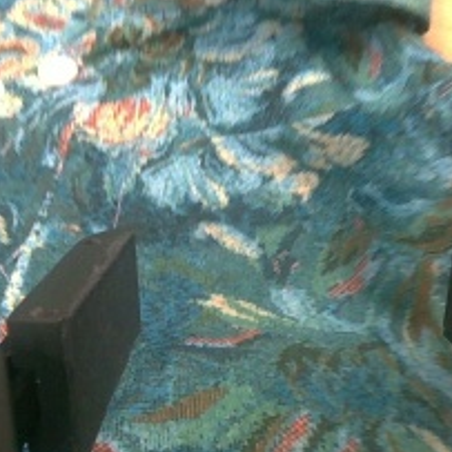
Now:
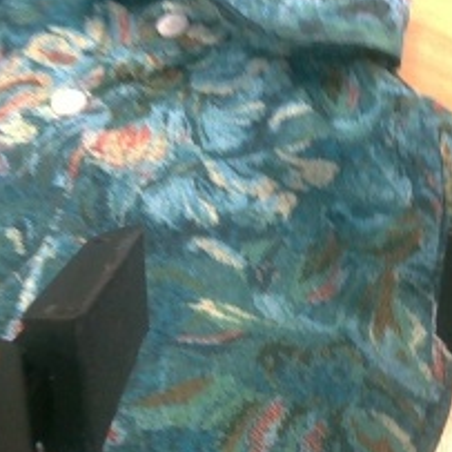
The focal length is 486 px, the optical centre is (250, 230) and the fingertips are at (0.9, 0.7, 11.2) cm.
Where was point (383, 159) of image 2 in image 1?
[421, 135]
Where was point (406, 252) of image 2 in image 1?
[447, 242]
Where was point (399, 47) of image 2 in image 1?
[428, 8]
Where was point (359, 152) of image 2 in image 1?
[393, 126]
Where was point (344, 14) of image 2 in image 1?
out of view
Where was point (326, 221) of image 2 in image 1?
[352, 205]
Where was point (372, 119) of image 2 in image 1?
[398, 89]
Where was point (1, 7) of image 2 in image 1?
out of view
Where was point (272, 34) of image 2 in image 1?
out of view
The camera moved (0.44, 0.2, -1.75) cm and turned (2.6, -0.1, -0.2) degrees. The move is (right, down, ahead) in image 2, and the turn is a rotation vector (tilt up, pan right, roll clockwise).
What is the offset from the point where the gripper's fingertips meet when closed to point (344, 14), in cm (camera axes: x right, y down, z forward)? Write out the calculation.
Match in image 1: out of view, so can't triangulate
Estimated depth ≈ 18.5 cm
Right of the camera = (x - centre x) * depth / focal length = (344 - 250) * 18.5 / 486 = 3.6 cm
Down from the camera = (y - centre y) * depth / focal length = (14 - 230) * 18.5 / 486 = -8.2 cm
Offset = (right, down, depth) - fingertips = (3.6, -8.2, 18.5) - (0.9, 0.7, 11.2) = (2.7, -8.9, 7.3) cm
If I closed now, would that point be between the fingertips? no
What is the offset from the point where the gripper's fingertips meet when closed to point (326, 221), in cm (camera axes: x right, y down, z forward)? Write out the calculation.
Match in image 1: (352, 205)
Lens distortion: small
Corrected for the turn = (352, 205) rotated by (-2.6, 0.1, 0.2) degrees = (353, 227)
Parallax in x = 353 - 326 = 27 px
Pixels from centre = 353 - 250 = 103 px
Depth = (focal length * move right - pixels from centre * move ahead) / parallax = (486 * 0.44 - 103 * (-1.75)) / 27 = (213.84 - (-180.25)) / 27 = 394.09 / 27 = 14.6 cm
Right of the camera = (x - centre x) * depth / focal length = (326 - 250) * 14.6 / 486 = 2.3 cm
Down from the camera = (y - centre y) * depth / focal length = (221 - 230) * 14.6 / 486 = -0.3 cm
Offset = (right, down, depth) - fingertips = (2.3, -0.3, 14.6) - (0.9, 0.7, 11.2) = (1.4, -1.0, 3.4) cm
If I closed now, would that point be between the fingertips? no
